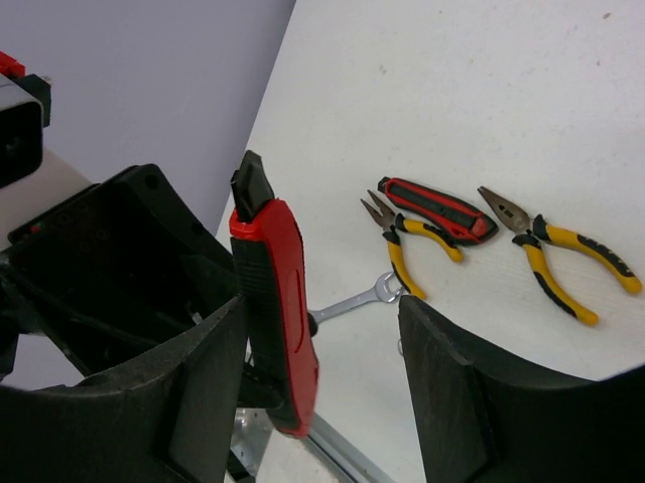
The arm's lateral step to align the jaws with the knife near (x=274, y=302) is 18 mm to the left.
